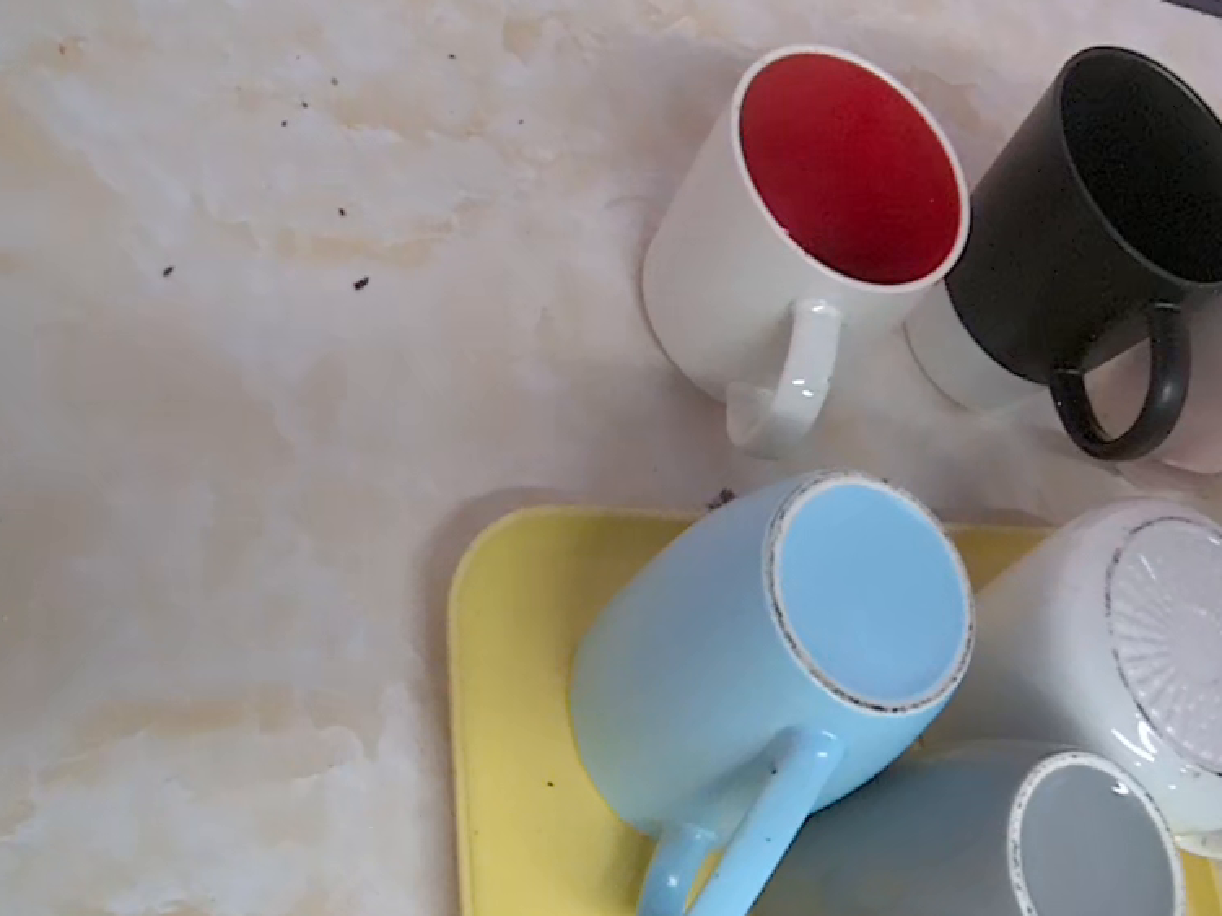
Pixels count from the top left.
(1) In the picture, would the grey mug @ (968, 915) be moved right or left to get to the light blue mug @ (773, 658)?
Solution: left
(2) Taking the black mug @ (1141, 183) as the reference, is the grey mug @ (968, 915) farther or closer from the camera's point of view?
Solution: closer
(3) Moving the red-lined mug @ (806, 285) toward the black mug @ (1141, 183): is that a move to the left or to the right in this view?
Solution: right
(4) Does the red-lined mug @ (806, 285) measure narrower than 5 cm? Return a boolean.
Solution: false
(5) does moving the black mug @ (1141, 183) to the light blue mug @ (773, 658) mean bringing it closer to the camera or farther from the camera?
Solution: closer
